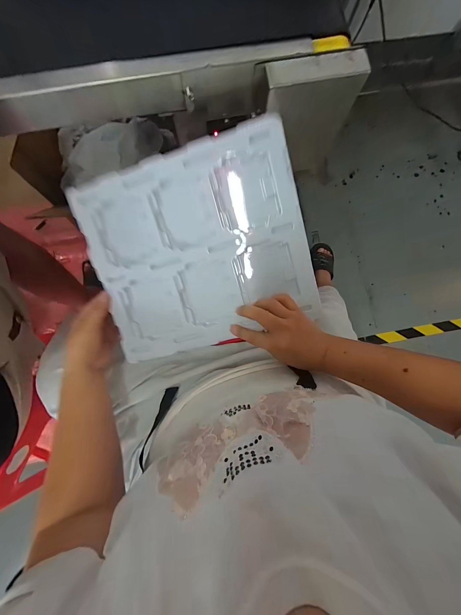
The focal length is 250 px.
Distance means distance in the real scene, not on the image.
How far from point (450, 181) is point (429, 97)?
0.434 m

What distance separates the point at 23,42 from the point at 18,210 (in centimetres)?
84.3

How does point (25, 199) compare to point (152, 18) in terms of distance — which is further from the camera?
point (25, 199)

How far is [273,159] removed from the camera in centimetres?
32.6

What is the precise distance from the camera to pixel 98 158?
0.680 meters

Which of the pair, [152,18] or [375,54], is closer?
[152,18]

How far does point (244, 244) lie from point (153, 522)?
0.307m

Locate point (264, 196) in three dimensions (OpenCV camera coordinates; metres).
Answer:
(0.046, -0.151, 0.337)

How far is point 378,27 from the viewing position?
89.3cm

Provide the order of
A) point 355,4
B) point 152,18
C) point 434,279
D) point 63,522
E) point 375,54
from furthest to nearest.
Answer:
point 434,279 → point 375,54 → point 152,18 → point 355,4 → point 63,522

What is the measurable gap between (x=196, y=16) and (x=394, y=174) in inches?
38.12

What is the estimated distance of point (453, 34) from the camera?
1.086 metres

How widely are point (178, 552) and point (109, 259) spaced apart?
1.161 feet

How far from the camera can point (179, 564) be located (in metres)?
0.137

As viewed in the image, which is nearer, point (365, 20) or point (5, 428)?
point (5, 428)

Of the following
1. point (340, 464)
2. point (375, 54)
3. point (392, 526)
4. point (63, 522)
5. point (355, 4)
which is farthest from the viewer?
point (375, 54)

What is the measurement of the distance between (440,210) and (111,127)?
133.3cm

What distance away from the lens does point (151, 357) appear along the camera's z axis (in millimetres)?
407

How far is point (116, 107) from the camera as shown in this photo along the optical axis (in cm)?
84.3

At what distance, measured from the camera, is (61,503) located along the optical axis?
0.866 feet

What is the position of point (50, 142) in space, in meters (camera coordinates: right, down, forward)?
(-0.489, -0.447, 0.673)

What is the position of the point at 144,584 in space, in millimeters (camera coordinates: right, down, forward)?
(-45, 146, 130)

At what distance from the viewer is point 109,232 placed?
372mm
